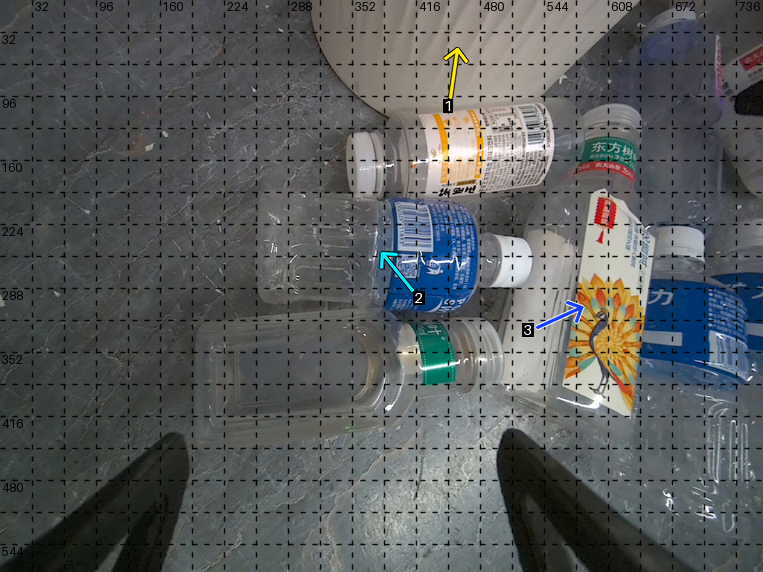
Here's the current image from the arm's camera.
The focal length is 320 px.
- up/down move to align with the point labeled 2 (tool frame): 0.02 meters up.
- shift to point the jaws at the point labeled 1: 0.07 meters right, 0.11 meters up.
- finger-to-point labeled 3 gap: 0.15 meters.
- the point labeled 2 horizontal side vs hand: Right.
